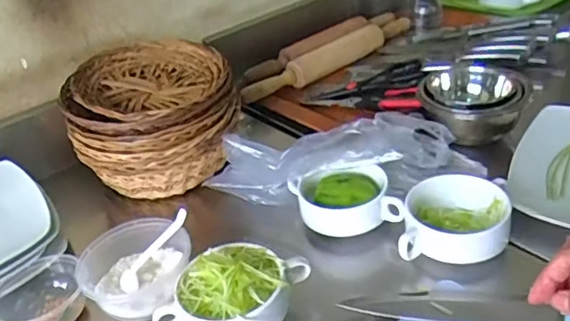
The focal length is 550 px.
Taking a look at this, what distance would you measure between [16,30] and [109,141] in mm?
263

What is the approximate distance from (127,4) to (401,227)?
550 millimetres

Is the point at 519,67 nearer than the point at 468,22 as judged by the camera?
Yes

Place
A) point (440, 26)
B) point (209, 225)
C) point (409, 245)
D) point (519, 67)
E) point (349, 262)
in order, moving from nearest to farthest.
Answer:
point (409, 245) → point (349, 262) → point (209, 225) → point (519, 67) → point (440, 26)

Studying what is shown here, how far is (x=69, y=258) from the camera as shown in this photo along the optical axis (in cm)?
58.5

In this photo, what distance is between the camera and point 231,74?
0.726 m

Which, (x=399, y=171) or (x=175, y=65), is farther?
(x=175, y=65)

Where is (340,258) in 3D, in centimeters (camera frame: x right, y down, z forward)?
(6.2, 10.9, 61.0)

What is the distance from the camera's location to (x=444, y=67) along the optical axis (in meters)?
0.876

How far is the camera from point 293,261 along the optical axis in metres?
0.518

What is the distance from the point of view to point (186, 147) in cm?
68.0

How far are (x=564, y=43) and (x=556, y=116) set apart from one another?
0.364 m

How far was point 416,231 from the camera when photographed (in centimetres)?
54.0

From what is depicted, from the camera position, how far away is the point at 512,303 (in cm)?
49.4

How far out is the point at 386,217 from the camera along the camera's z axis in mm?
591

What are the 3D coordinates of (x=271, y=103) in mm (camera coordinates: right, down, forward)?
(-22, -91, 868)

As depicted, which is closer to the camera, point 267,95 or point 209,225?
point 209,225

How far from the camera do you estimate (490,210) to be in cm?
57.8

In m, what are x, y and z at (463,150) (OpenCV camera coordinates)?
(0.241, -0.014, 0.738)

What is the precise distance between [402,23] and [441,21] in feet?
0.312

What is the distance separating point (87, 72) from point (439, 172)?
0.484m

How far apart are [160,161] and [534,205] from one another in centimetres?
43.0

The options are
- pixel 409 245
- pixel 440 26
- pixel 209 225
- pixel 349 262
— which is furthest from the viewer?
pixel 440 26
